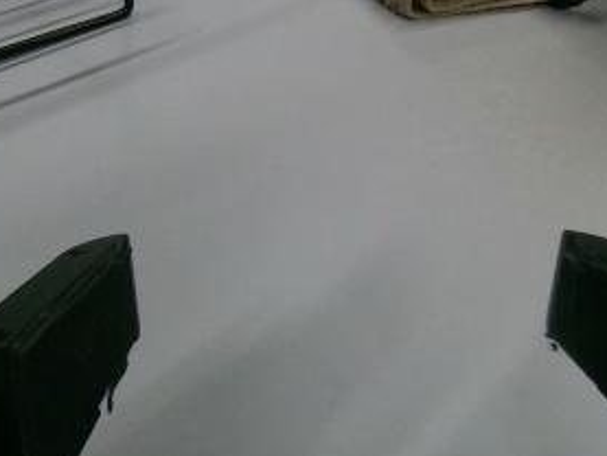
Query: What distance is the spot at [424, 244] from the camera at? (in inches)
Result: 6.5 in
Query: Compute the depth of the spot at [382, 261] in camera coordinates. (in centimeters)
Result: 15.9 cm
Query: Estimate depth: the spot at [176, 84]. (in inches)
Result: 7.8 in
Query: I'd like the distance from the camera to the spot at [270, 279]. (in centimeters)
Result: 15.1 cm
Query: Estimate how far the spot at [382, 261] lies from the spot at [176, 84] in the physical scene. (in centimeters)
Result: 11.4 cm
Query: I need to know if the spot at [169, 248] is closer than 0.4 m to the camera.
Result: yes
